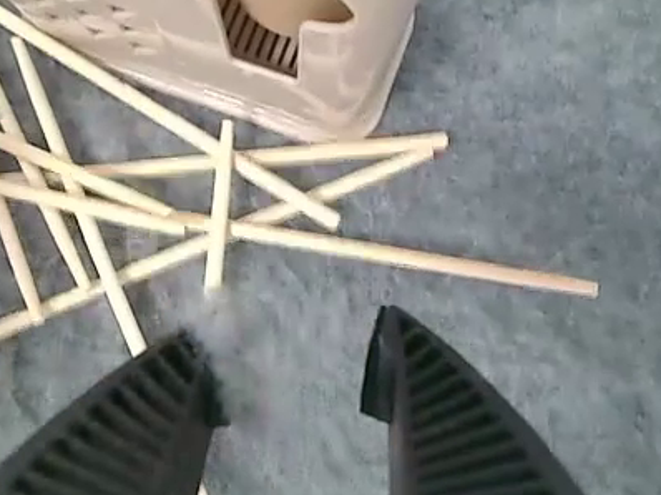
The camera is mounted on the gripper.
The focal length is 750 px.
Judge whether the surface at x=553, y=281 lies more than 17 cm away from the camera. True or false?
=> true
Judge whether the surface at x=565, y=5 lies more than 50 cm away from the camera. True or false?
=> false
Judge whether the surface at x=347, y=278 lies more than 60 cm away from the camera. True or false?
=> false
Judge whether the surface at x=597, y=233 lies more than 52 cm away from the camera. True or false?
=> false
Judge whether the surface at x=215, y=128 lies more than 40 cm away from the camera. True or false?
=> false
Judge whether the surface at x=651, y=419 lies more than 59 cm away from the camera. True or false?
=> false
